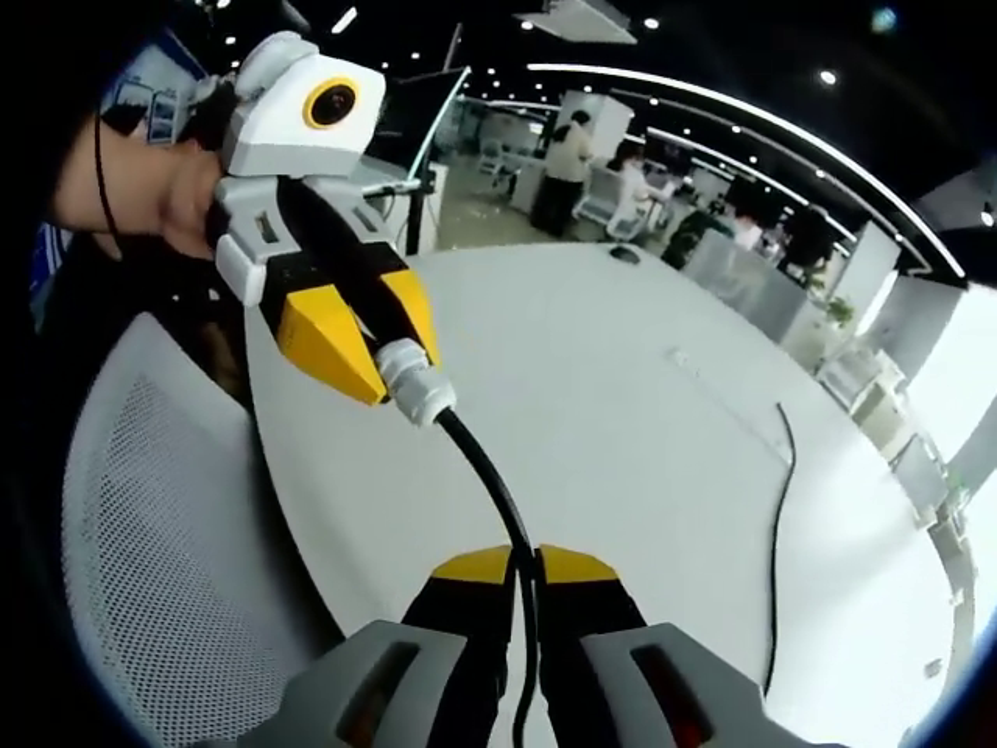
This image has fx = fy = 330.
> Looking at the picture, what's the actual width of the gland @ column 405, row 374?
about 0.018 m
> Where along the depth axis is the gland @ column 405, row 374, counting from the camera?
about 0.108 m
